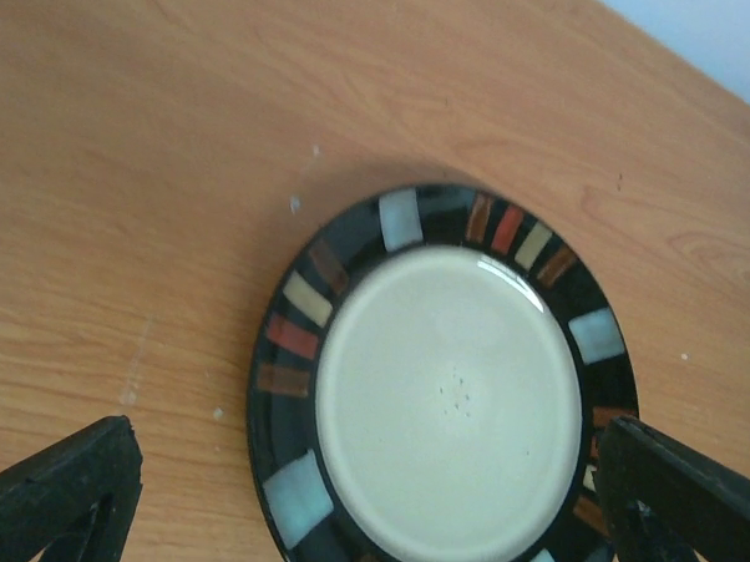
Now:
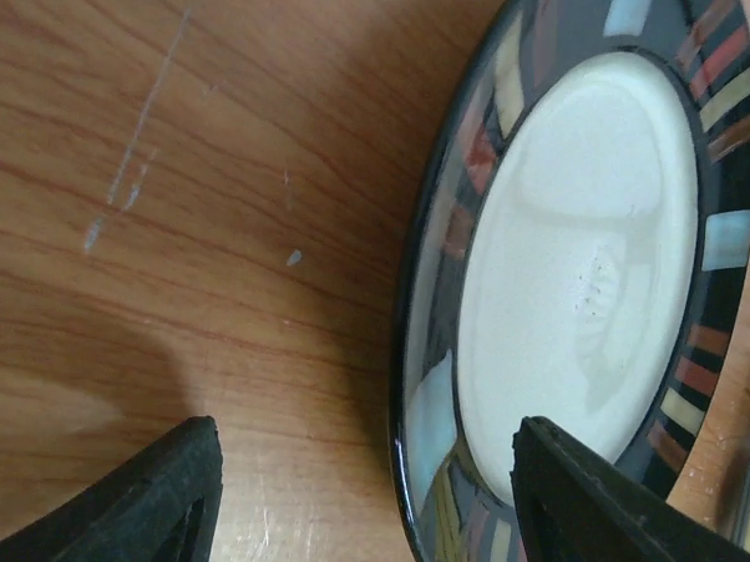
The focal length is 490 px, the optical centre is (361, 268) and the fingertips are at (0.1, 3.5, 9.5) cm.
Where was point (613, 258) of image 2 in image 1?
[473, 372]
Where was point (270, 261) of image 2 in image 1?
[204, 416]
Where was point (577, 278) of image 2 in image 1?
[438, 393]
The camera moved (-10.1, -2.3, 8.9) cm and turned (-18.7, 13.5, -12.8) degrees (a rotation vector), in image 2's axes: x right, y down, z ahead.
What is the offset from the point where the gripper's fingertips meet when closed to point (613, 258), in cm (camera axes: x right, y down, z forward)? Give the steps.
Same point in image 1: (473, 372)
Lens distortion: small
Without the rotation = (473, 372) rotated by (18.7, -13.5, 12.8) degrees = (348, 219)
Shift in x = 348 - 613 = -265 px
Pixels from centre = 348 - 361 = -13 px
Depth = (focal length * move right - pixels from centre * move ahead) / shift = (490 * (-10.1) - (-13) * 8.9) / (-265) = (-4949 - (-115.7)) / (-265) = -4833.3 / (-265) = 18.2 cm
Right of the camera = (x - centre x) * depth / focal length = (613 - 361) * 18.2 / 490 = 9.4 cm
Down from the camera = (y - centre y) * depth / focal length = (258 - 268) * 18.2 / 490 = -0.4 cm
From the fingertips = (right, down, depth) - fingertips = (9.4, -0.4, 18.2) - (0.1, 3.5, 9.5) = (9.3, -3.9, 8.7) cm
Would closing now pinch that exact spot? no
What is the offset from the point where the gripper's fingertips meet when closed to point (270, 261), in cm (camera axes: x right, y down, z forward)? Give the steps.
Same point in image 1: (204, 416)
Lens distortion: small
Without the rotation = (204, 416) rotated by (18.7, -13.5, 12.8) degrees = (58, 205)
Shift in x = 58 - 270 = -212 px
Pixels from centre = 58 - 361 = -303 px
Depth = (focal length * move right - pixels from centre * move ahead) / shift = (490 * (-10.1) - (-303) * 8.9) / (-212) = (-4949 - (-2696.7)) / (-212) = -2252.3 / (-212) = 10.6 cm
Right of the camera = (x - centre x) * depth / focal length = (270 - 361) * 10.6 / 490 = -2.0 cm
Down from the camera = (y - centre y) * depth / focal length = (261 - 268) * 10.6 / 490 = -0.2 cm
From the fingertips = (right, down, depth) - fingertips = (-2.0, -0.2, 10.6) - (0.1, 3.5, 9.5) = (-2.1, -3.7, 1.1) cm
Would closing now pinch that exact spot? no
